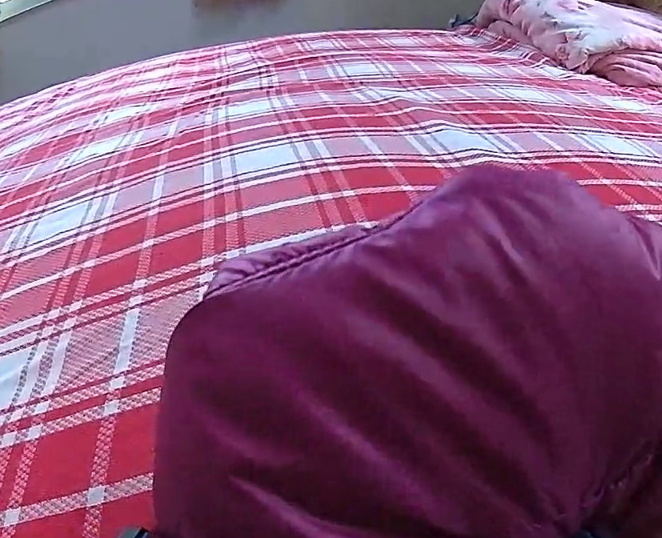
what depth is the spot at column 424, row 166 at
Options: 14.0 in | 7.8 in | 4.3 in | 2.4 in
14.0 in
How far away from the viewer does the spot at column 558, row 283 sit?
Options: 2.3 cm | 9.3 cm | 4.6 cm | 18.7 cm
9.3 cm
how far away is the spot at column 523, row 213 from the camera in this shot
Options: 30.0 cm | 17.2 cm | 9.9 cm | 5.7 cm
9.9 cm
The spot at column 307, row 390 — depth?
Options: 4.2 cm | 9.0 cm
9.0 cm
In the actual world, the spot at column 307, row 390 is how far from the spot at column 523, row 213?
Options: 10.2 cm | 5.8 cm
5.8 cm
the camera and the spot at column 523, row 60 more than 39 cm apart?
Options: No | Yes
Yes
